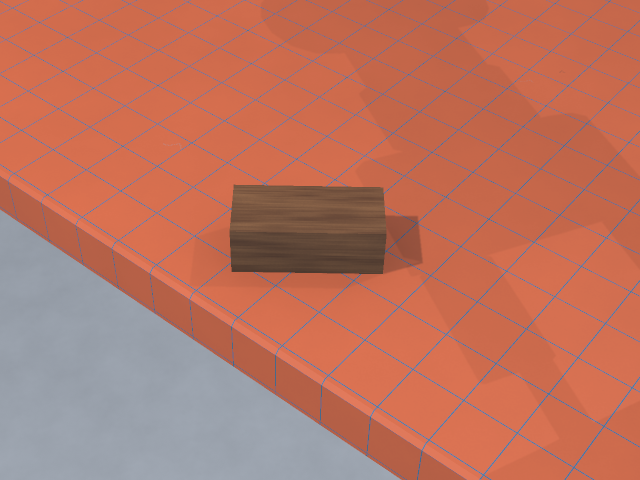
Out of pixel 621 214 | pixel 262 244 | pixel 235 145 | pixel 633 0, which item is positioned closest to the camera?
pixel 262 244

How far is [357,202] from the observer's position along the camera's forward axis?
0.436 meters

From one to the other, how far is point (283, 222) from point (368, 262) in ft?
0.133

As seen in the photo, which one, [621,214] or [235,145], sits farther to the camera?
[235,145]

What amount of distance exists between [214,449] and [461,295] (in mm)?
881

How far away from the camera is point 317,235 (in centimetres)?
42.2

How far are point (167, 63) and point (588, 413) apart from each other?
29.6 centimetres

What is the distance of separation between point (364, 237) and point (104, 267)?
125mm

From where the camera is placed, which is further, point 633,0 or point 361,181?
point 633,0

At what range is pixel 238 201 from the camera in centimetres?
43.4

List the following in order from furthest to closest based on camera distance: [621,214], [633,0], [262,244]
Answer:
[633,0] > [621,214] > [262,244]

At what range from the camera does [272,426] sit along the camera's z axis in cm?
128.4

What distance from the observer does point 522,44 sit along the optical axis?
573 mm

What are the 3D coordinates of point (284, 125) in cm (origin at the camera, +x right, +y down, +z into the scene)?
(-1.8, -5.8, 51.3)

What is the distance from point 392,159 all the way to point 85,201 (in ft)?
0.486

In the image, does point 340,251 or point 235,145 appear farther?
point 235,145

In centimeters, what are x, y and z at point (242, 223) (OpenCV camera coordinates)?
(-3.2, -0.7, 42.4)

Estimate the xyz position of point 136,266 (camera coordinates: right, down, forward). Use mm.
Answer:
(-80, 12, 442)

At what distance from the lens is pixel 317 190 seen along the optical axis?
0.441m

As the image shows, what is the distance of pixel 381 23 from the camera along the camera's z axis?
585 millimetres

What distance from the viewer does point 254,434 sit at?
1.274 meters

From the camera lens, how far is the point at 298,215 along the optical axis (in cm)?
42.9
